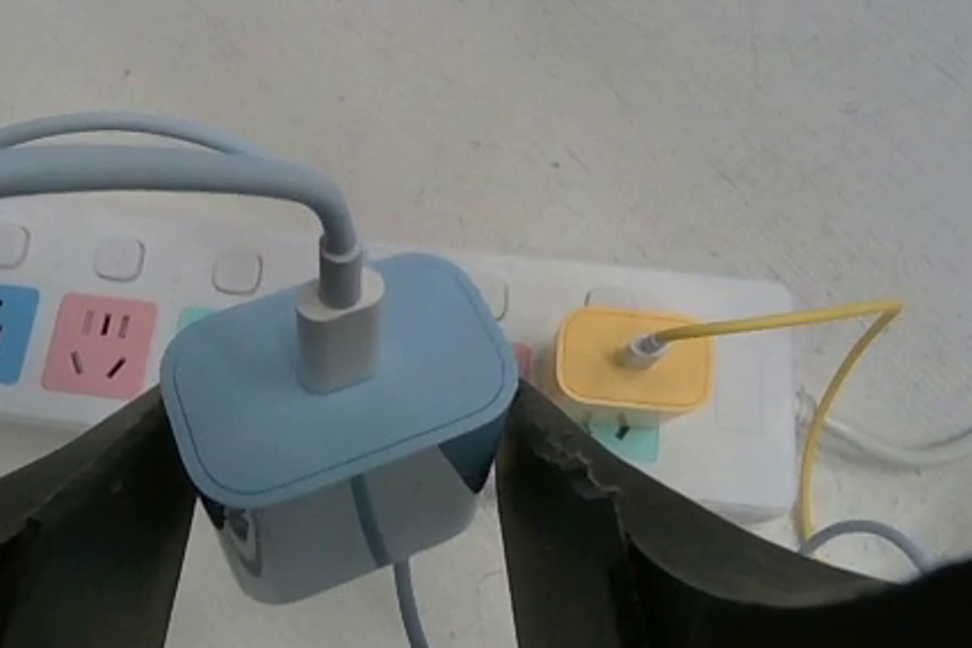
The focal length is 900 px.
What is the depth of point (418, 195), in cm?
34.4
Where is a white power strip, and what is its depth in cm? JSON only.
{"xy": [76, 295], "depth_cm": 30.6}
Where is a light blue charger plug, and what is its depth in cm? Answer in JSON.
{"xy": [325, 489], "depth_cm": 10.5}
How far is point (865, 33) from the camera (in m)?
0.356
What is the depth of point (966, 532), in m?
0.296
